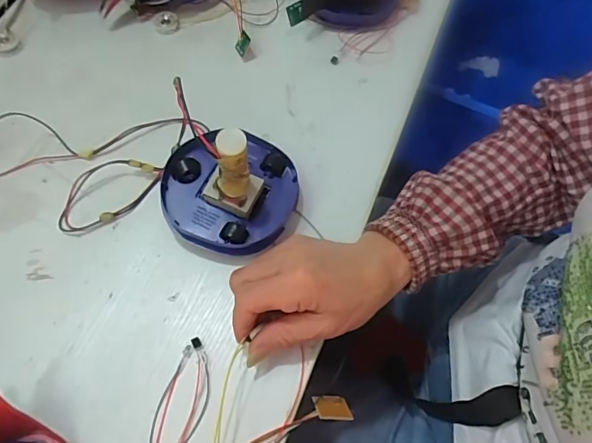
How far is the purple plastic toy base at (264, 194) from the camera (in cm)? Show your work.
Opposite edges: (160, 193), (299, 193)
Actual size ≈ 10.8 cm
Size in pixels = 299 - 160 = 139 px
Focal length ≈ 460 px
Depth = focal length · actual size / size in pixels = 460 · 10.8 / 139 = 35.7 cm
